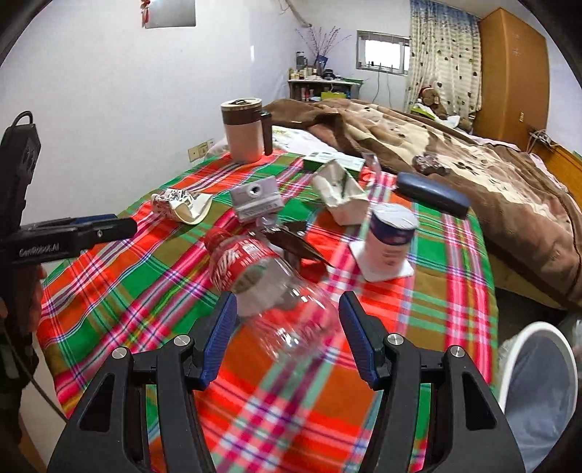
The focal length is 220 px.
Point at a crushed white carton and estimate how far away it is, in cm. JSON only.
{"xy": [342, 196], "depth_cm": 26.8}
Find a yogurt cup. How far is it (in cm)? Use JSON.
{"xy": [391, 236], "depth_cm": 18.5}
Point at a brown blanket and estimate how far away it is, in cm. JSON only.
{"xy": [455, 152], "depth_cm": 79.5}
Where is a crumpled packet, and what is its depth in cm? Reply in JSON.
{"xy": [182, 203], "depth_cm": 25.9}
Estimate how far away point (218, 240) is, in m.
0.211
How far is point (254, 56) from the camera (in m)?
1.406
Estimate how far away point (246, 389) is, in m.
0.137
